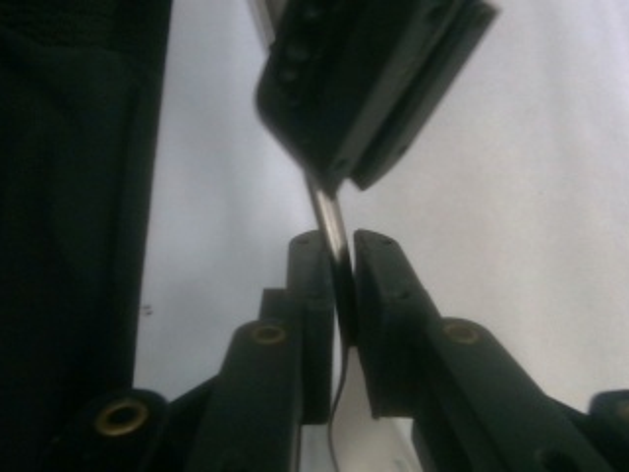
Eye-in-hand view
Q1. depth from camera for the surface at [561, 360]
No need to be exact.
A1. Somewhere near 15 cm.

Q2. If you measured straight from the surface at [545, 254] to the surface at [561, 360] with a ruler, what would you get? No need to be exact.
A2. They're about 4 cm apart.

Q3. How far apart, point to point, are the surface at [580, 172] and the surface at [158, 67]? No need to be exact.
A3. Just about 17 cm.

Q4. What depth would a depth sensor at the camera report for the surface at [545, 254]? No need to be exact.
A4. Estimated at 16 cm.

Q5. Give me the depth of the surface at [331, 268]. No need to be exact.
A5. About 9 cm.

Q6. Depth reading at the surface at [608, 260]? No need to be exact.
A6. Its depth is about 17 cm.

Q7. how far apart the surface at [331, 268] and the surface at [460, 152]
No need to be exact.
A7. ~10 cm

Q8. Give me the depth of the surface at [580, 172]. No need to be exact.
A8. Its depth is about 18 cm.

